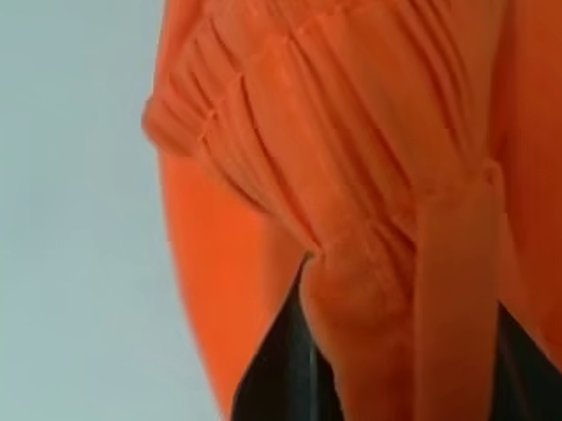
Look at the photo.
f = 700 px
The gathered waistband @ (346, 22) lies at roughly six centimetres from the camera.
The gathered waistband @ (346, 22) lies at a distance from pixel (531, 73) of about thirteen centimetres.
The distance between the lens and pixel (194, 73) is seven centimetres.
